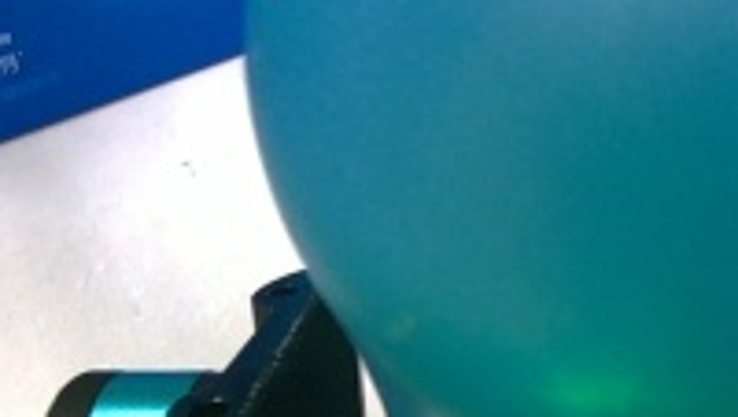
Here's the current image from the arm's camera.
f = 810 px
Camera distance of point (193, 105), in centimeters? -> 35.5 cm.
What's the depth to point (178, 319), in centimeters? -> 26.0 cm.
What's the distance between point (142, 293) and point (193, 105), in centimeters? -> 10.9 cm.
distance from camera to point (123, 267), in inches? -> 11.1 in.
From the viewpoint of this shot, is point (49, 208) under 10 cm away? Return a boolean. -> False
